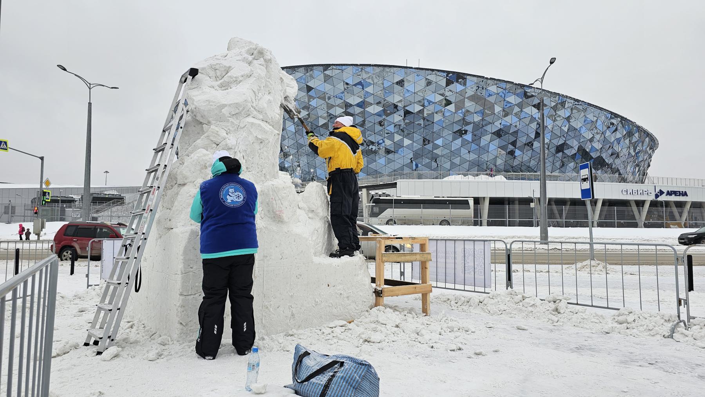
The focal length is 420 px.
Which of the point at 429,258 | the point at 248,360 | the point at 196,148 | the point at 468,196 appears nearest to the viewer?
the point at 248,360

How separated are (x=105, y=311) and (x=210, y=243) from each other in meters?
1.44

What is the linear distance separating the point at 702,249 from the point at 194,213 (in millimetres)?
26381

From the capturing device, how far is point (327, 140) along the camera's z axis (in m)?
5.63

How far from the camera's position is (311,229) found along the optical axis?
5453 mm

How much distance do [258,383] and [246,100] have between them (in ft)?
10.8

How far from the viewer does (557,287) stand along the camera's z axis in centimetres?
929

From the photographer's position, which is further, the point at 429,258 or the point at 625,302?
the point at 625,302

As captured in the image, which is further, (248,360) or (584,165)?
(584,165)

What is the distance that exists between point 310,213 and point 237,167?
1.64 metres

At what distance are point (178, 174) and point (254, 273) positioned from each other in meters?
1.48

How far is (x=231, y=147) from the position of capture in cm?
506

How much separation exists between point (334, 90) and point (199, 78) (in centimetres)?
4759

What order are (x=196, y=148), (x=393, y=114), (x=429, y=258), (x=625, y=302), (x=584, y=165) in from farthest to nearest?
(x=393, y=114)
(x=584, y=165)
(x=625, y=302)
(x=429, y=258)
(x=196, y=148)

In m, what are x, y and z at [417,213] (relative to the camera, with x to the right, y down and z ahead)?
(5.03, 1.12, 32.78)

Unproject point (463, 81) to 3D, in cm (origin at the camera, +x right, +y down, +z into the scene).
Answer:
(1293, -1364, 4966)

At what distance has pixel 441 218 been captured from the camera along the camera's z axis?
109 ft

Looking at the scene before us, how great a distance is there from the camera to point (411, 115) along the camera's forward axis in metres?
50.7

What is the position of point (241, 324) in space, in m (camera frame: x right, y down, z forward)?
(-1.10, 1.25, 4.21)

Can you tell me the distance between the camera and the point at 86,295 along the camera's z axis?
7461mm

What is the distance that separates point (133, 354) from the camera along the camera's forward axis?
13.6ft

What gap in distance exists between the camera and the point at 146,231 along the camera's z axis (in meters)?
4.46
